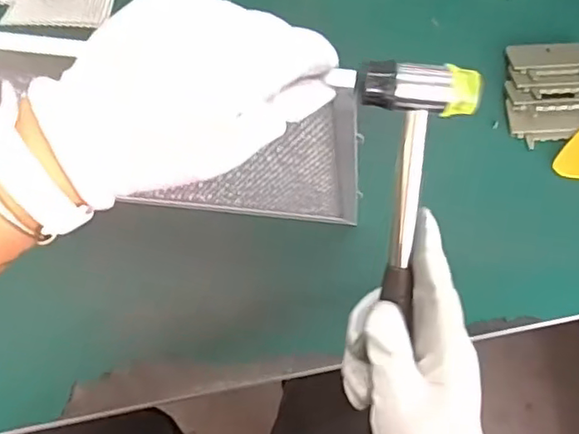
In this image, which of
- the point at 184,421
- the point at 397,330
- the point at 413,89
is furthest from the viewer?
the point at 184,421

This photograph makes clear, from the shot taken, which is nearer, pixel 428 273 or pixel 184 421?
pixel 428 273

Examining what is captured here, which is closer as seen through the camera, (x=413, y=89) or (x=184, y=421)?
(x=413, y=89)

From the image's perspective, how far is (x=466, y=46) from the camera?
58.6 cm

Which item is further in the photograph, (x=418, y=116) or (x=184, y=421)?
(x=184, y=421)

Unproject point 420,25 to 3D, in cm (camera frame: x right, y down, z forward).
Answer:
(14.1, -20.2, 60.4)

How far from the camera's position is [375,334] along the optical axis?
320 millimetres

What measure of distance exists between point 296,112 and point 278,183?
22.6cm

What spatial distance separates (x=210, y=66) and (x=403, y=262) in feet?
0.479

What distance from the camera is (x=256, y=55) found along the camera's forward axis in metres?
0.281

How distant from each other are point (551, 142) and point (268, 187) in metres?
0.277

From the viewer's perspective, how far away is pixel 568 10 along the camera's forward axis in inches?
23.82

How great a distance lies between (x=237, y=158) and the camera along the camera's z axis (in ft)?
0.981

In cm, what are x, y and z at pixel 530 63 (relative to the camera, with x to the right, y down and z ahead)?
(24.4, -15.5, 56.3)

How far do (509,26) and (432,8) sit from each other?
0.085m

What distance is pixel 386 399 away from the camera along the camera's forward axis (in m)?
0.316

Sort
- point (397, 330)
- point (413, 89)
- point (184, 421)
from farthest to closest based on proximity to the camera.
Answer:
point (184, 421) > point (397, 330) > point (413, 89)

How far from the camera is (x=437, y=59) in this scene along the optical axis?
0.581 meters

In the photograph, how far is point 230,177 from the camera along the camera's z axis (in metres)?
0.526

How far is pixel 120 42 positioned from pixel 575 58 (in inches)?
18.27

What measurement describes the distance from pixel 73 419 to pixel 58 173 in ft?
0.988

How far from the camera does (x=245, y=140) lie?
29.4 cm

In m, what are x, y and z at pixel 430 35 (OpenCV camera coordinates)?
(0.150, -0.190, 0.597)
